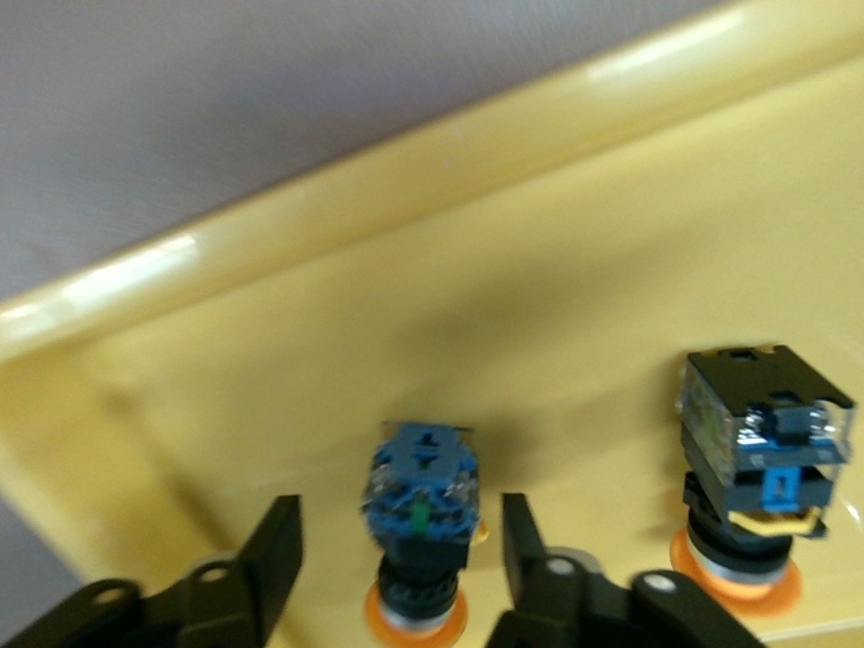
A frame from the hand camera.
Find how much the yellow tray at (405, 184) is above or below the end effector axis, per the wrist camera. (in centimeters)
9.7 up
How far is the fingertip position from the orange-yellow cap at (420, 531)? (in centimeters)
0.8
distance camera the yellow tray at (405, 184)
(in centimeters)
12.5
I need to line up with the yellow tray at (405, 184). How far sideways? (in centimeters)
0.4 right
